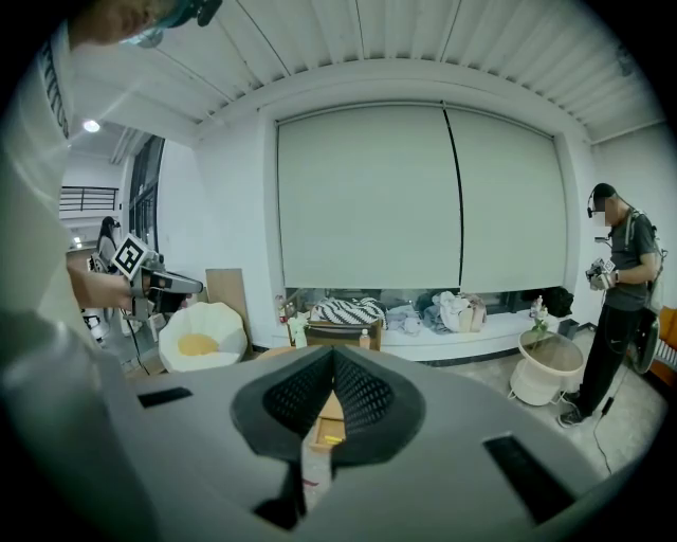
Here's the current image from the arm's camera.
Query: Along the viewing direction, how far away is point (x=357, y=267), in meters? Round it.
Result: About 1.47 m.
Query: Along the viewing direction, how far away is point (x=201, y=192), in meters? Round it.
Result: About 1.45 m.
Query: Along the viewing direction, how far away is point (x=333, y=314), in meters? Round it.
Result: About 1.04 m.
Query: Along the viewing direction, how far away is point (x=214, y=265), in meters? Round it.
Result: About 1.57 m.
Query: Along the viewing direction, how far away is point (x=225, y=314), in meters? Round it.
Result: About 1.48 m.
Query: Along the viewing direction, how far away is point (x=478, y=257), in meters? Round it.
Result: About 1.23 m.
